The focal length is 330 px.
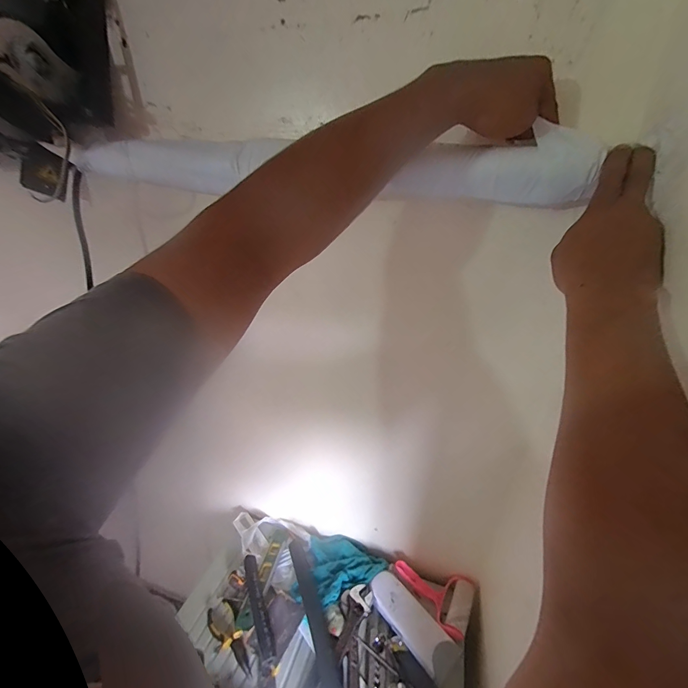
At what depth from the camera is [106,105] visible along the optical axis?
1.610 feet

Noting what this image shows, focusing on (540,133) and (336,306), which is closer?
(540,133)

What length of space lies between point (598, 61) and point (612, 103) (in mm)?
46

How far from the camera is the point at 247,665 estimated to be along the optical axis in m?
0.62

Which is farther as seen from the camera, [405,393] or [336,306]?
[405,393]

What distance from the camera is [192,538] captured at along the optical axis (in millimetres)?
813

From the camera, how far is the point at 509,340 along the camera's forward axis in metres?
0.55

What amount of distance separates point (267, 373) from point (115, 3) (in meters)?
0.54

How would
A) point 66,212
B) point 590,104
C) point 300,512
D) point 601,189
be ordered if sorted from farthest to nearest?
point 300,512 → point 66,212 → point 590,104 → point 601,189

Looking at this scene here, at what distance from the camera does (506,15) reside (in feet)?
1.18

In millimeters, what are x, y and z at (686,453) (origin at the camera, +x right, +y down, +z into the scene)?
(197, 63, 188)

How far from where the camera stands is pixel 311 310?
1.796ft

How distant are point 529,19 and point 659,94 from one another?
6.26 inches

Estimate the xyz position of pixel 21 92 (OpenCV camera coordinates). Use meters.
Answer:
(-0.370, -0.289, 0.374)

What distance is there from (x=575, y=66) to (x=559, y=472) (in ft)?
1.42

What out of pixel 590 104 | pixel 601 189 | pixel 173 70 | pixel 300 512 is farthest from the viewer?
pixel 300 512

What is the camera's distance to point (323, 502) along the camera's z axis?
0.86 m

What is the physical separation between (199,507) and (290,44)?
0.96 metres

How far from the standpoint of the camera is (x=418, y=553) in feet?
2.53

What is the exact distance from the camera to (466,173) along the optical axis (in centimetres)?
38.3

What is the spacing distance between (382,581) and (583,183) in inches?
32.12

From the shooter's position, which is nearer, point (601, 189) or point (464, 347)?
point (601, 189)

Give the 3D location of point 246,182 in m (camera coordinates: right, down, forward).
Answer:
(-0.077, -0.128, 0.258)
